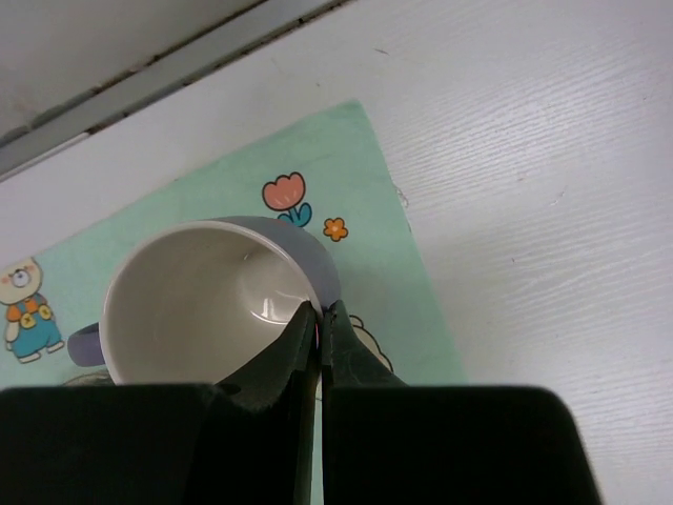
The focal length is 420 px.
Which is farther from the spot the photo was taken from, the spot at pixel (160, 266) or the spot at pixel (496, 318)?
That would be the spot at pixel (496, 318).
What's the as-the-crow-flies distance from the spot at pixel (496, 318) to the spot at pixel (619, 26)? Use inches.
Just about 7 inches.
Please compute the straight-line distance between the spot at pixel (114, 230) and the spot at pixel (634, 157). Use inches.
approx 14 inches
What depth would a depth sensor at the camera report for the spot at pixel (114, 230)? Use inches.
I'd say 13 inches.
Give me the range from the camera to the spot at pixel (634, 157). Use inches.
I'd say 9 inches.
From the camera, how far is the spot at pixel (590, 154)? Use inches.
Somewhere near 9 inches.
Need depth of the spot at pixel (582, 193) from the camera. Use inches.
The depth is 9 inches.
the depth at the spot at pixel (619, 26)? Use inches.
Maybe 9 inches.
